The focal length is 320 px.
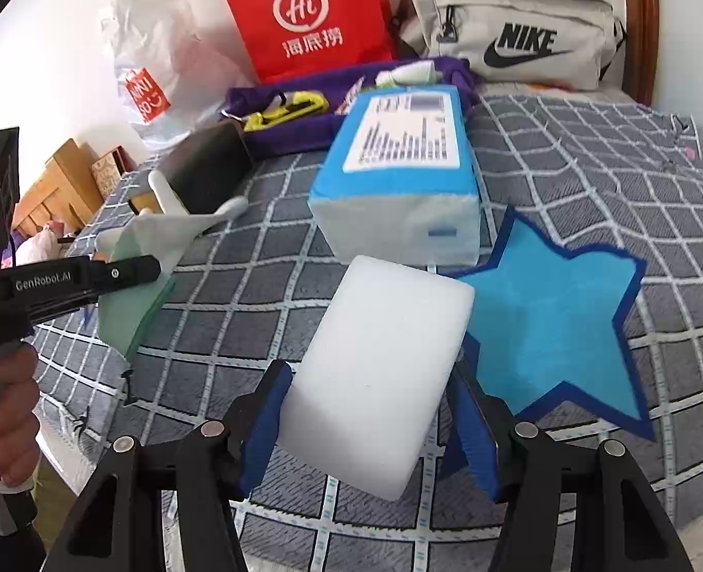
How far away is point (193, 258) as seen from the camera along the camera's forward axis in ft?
0.812

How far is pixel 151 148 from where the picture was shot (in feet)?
1.640

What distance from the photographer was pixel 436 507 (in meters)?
0.103

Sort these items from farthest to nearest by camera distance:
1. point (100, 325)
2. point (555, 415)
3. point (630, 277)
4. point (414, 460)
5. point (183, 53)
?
point (183, 53) > point (100, 325) > point (630, 277) > point (555, 415) > point (414, 460)

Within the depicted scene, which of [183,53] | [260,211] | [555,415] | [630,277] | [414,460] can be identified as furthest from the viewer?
[183,53]

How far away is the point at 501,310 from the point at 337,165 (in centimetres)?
12.0

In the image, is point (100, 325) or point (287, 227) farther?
point (287, 227)

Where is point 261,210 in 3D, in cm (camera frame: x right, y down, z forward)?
(-7.8, -6.4, 26.2)

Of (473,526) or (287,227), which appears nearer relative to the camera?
(473,526)

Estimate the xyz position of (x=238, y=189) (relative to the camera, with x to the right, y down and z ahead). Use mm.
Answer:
(-116, -98, 299)

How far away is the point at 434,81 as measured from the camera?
12.81 inches

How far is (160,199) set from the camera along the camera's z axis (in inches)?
8.50

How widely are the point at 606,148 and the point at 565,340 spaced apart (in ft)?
0.788

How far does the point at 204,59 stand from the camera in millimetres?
375

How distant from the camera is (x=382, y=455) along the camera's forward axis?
90mm

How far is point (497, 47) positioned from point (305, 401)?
1.550 feet

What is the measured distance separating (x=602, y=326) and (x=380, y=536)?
0.478 ft

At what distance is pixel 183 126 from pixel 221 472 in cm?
55.7

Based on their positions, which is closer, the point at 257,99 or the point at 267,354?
the point at 267,354

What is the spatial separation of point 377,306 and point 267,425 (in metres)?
0.055

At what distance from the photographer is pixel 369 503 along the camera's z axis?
0.369ft

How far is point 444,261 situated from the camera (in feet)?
0.588

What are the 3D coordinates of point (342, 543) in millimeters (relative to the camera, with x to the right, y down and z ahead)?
(-6, 108, 102)
